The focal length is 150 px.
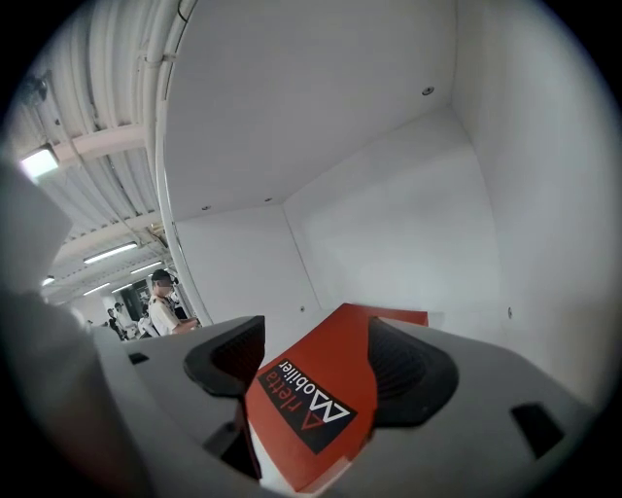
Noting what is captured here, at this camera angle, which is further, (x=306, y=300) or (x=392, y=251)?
(x=306, y=300)

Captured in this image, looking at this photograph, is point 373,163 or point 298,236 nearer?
point 373,163

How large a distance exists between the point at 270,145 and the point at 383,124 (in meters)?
0.142

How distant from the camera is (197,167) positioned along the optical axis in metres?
0.115

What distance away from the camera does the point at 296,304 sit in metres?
0.341

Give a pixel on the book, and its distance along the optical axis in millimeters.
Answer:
(334, 355), 180 millimeters

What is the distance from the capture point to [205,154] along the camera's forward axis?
10.3cm

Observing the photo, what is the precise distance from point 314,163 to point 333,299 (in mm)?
296

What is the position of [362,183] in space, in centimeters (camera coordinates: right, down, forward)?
(8.1, -10.6, 22.0)

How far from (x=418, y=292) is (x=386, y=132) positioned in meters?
0.257

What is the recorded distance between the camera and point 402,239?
21.0 centimetres

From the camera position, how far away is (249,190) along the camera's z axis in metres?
0.219

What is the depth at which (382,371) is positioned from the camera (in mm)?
63

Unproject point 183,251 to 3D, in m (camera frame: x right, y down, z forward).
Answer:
(-0.216, 0.006, 0.195)

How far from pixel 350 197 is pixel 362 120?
129 mm

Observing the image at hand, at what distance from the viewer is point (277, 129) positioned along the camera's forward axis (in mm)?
113

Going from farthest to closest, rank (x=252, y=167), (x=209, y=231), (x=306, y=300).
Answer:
(x=306, y=300)
(x=209, y=231)
(x=252, y=167)

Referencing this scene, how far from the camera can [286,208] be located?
1.154 feet
